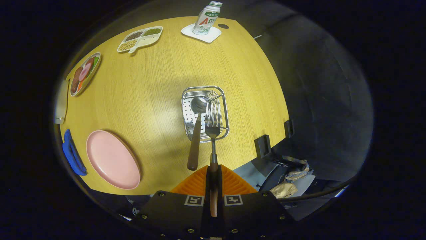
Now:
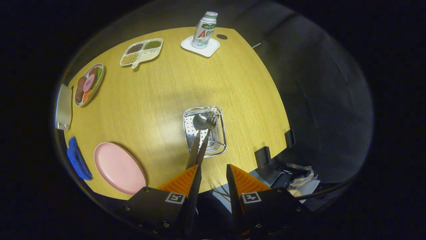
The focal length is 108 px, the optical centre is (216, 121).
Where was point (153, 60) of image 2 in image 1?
[152, 45]
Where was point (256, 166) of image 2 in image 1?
[255, 156]
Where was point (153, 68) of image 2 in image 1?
[151, 52]
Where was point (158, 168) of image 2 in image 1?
[153, 156]
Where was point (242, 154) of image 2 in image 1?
[241, 142]
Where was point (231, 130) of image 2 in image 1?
[231, 115]
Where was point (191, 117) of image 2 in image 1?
[190, 100]
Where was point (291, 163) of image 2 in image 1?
[287, 155]
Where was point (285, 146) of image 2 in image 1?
[284, 136]
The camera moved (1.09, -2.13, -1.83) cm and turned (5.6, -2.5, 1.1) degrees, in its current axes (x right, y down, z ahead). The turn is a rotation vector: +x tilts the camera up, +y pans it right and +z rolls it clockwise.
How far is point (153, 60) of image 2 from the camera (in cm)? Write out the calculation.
In image 1: (152, 45)
Lens distortion: too large to triangulate
Depth ≈ 27.5 cm
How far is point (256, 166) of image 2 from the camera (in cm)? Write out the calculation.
In image 1: (255, 156)
Lens distortion: too large to triangulate
Depth ≈ 34.3 cm
